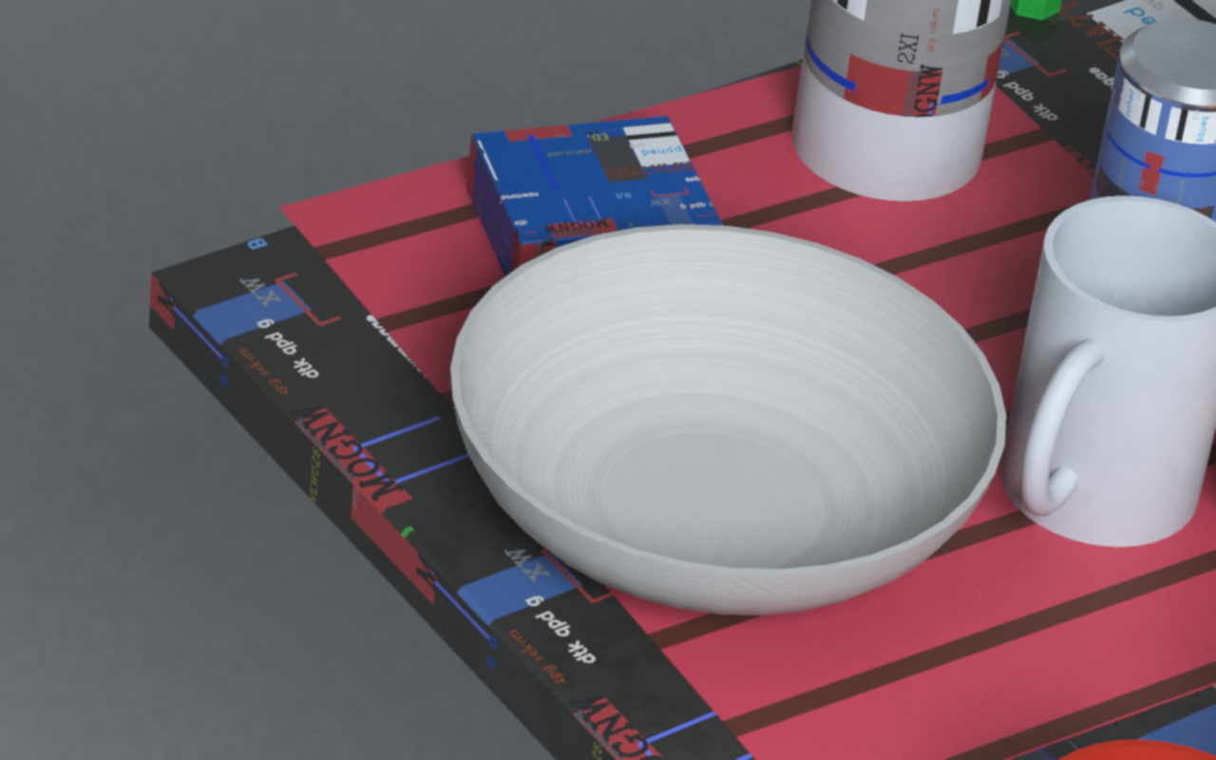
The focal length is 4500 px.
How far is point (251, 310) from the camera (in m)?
1.659
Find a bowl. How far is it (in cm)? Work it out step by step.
Pixel: (726, 416)
Edges: (452, 381), (999, 459)
Size in the image = √((999 - 452)² + (459 - 381)²) = 553 px
Real size ≈ 19.0 cm
Depth = focal length × real size / size in the image = 4500 × 19.0 / 553 = 154.6 cm
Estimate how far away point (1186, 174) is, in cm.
161.1
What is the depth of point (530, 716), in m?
1.532
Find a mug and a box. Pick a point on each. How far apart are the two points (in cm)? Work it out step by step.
Mug: pixel (1116, 373), depth ≈ 155.3 cm
Box: pixel (580, 184), depth ≈ 169.3 cm
Difference in the image plane ≈ 19.9 cm
Depth difference = 169.3 - 155.3 = 14.0 cm
Distance = √(difference in the image plane² + depth difference²) = √(19.9² + 14.0²) = 24.3 cm
